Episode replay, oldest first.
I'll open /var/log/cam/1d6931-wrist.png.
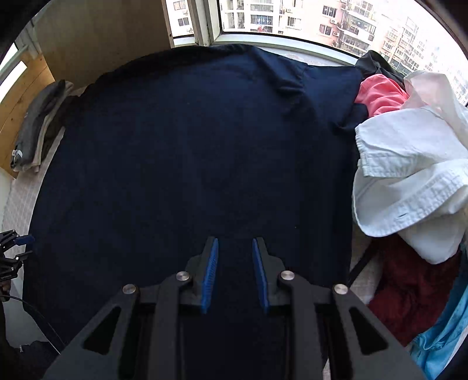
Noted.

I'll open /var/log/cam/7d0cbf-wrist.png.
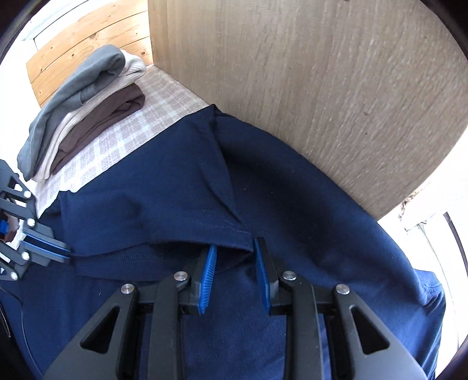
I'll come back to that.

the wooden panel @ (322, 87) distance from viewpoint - 10 cm
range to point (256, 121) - 17 cm
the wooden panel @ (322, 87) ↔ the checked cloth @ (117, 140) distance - 24 cm
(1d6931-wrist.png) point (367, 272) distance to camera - 15 cm
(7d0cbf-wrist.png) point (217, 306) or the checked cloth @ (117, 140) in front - point (217, 306)
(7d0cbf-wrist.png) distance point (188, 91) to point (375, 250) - 31 cm
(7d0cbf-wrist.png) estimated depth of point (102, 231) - 11 cm
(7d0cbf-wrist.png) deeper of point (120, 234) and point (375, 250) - point (120, 234)
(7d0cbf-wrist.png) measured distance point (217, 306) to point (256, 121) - 17 cm
